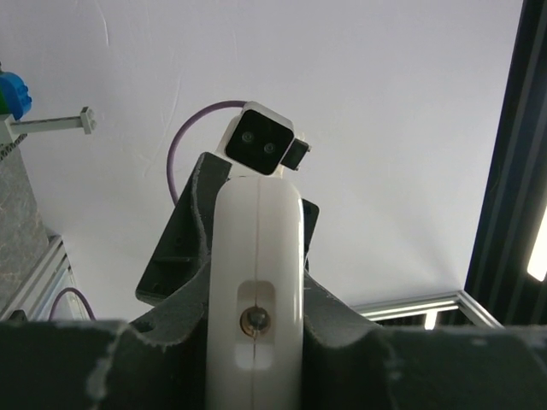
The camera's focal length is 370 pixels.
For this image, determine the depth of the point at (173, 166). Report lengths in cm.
About 69.9 centimeters from the camera.
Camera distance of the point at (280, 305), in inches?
Approximately 2.4 inches.
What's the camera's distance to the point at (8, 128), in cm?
Around 49.2 centimeters.
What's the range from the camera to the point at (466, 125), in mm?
784 millimeters, roughly.
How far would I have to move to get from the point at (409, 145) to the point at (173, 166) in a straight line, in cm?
Just about 48.4 centimeters.
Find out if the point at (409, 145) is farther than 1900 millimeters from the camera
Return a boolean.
false
